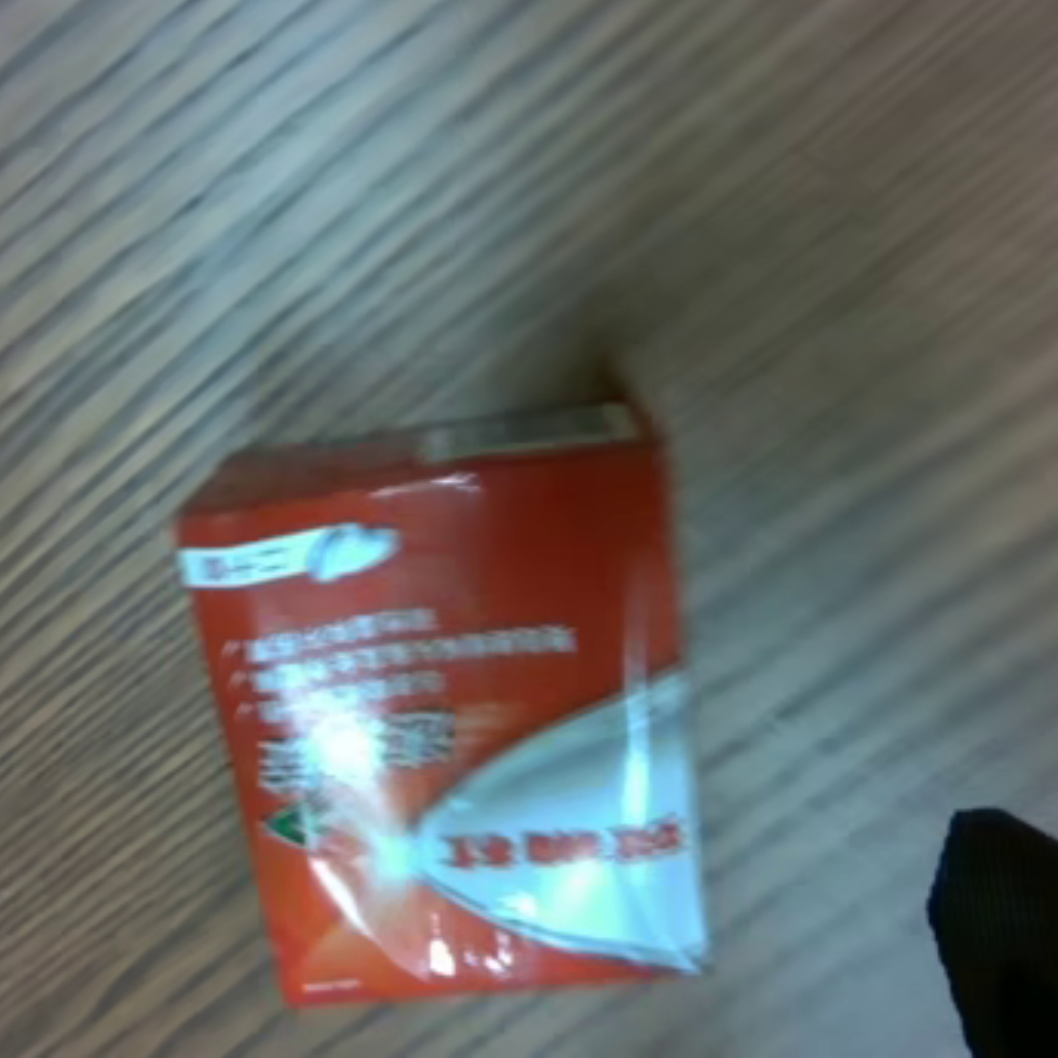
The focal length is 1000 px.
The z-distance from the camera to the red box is six inches.
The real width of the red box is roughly three inches.
